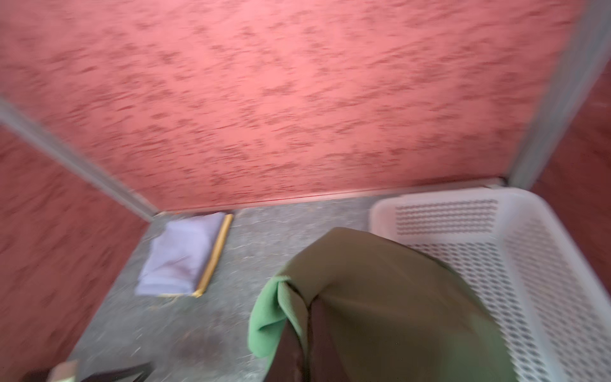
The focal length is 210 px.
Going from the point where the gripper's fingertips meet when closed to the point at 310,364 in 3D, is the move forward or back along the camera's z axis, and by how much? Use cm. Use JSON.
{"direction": "back", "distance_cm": 3.2}

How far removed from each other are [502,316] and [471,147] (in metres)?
0.302

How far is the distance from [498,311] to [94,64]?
864 millimetres

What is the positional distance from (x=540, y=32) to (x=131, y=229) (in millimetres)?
1205

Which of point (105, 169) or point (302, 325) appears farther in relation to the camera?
point (105, 169)

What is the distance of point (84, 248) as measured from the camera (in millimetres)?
706

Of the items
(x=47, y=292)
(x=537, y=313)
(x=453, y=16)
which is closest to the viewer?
(x=453, y=16)

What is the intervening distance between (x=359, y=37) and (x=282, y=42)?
4.97 inches

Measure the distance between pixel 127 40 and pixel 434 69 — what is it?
544 millimetres

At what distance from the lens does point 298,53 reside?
369 millimetres

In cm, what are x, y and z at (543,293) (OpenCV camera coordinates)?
(36.7, 15.4, 32.6)

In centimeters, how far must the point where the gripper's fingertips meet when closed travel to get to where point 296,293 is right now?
1.2

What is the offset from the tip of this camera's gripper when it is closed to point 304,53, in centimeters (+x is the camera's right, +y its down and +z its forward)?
(0.6, -26.1, 27.3)

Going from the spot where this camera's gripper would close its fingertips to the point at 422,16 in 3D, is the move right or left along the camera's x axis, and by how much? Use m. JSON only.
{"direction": "right", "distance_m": 0.176}

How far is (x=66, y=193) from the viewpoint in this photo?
0.677m

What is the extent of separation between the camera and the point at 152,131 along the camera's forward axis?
0.560 metres

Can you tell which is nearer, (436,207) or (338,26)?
(338,26)

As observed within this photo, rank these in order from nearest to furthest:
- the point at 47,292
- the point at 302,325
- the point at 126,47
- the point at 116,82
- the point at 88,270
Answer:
the point at 302,325 < the point at 126,47 < the point at 116,82 < the point at 47,292 < the point at 88,270

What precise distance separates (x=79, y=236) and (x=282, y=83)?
2.674 feet

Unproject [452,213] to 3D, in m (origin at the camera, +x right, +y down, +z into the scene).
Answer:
(0.291, 0.050, 0.414)

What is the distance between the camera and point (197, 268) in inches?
22.29

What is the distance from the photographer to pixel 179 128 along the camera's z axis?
0.538 meters

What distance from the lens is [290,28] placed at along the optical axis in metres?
0.344

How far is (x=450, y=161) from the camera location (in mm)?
500

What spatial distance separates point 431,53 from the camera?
344 mm

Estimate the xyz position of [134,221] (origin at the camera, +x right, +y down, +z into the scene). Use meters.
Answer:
(-0.667, 0.135, 0.857)

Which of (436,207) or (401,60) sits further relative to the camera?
(436,207)
